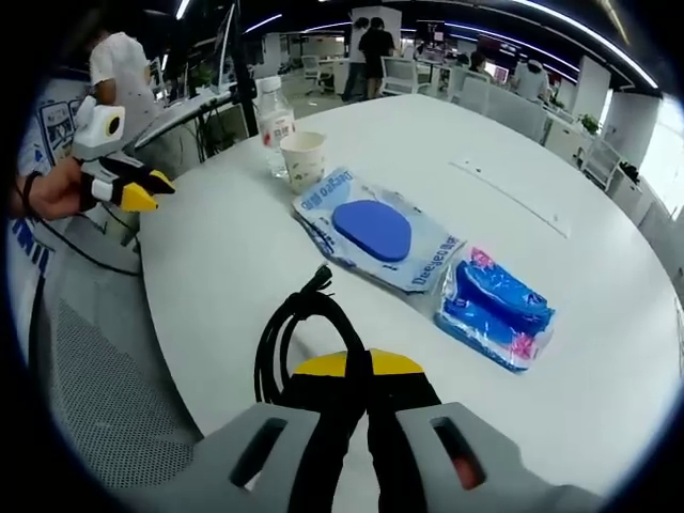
The distance from the packets at pixel (369,230) to the spot at (492,350) is twenty centimetres.
The range from the camera to the packets at pixel (369,230) is twenty-seven centimetres.
The z-distance from the camera to the spot at (397,325) is twenty-one centimetres.
The 3D distance between the spot at (382,216) and the flat white strip at pixel (513,198) comes to twenty-eight centimetres.
Measured from the camera, the spot at (382,216) is twenty-nine centimetres away.
The extra depth of the flat white strip at pixel (513,198) over the spot at (444,387) is eighteen centimetres.
